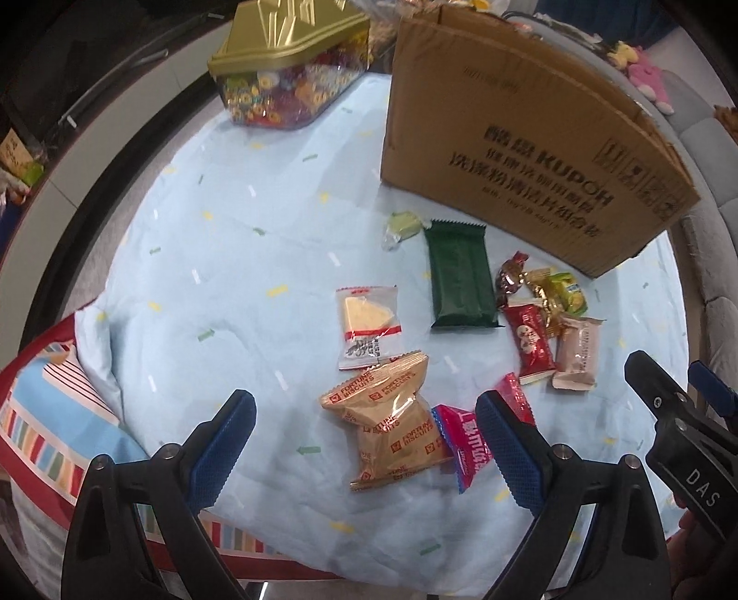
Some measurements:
closer to camera (the spot at x=477, y=105 vs the spot at x=244, y=250): The spot at x=477, y=105
depth to the spot at x=303, y=285: 7.9 inches
sensor-to-spot at x=558, y=301 distance: 7.6 inches
distance from the spot at x=303, y=285 to the spot at x=558, y=301: 7.9 inches
proximity winner the spot at x=507, y=351 vs the spot at x=357, y=486: The spot at x=357, y=486
the spot at x=355, y=311 camera range: 7.4 inches
straight-line distance the spot at x=355, y=311 to the spot at x=477, y=105: 6.1 inches
true distance the spot at x=507, y=351 to the spot at x=244, y=250: 8.5 inches
